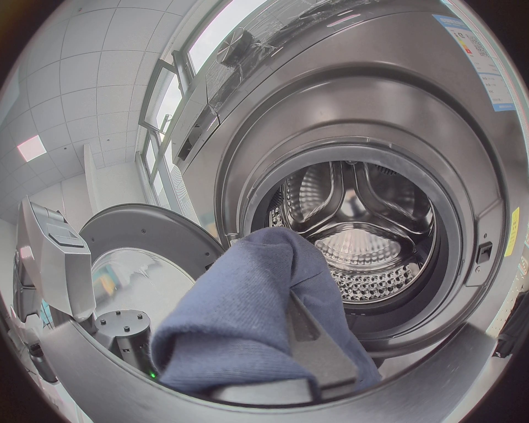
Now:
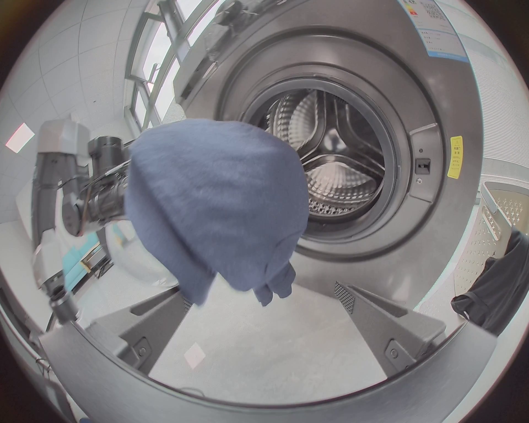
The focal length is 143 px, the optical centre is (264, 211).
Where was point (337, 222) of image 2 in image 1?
[373, 314]
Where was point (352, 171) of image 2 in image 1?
[375, 236]
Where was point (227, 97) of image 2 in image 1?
[232, 164]
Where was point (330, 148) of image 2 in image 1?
[349, 214]
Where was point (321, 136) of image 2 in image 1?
[339, 201]
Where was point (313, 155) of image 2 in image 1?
[329, 223]
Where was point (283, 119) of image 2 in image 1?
[294, 183]
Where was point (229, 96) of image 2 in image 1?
[234, 164]
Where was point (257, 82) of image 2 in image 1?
[274, 146]
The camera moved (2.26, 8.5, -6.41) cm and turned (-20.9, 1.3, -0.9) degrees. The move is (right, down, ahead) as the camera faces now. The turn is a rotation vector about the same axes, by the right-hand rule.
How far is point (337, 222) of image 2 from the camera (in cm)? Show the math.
In image 1: (373, 314)
Lens distortion: too large to triangulate
Depth ≈ 31.0 cm
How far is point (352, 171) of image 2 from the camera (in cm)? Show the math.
In image 1: (375, 236)
Lens distortion: too large to triangulate
Depth ≈ 43.7 cm
